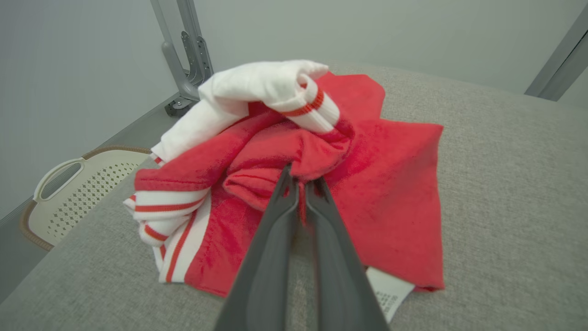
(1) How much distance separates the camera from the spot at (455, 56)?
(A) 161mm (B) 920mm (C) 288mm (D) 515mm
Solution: D
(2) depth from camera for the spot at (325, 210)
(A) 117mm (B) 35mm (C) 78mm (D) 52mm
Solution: C
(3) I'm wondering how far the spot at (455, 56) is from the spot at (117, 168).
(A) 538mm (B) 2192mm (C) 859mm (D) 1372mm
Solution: C
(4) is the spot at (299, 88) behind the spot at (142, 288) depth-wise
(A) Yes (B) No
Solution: B
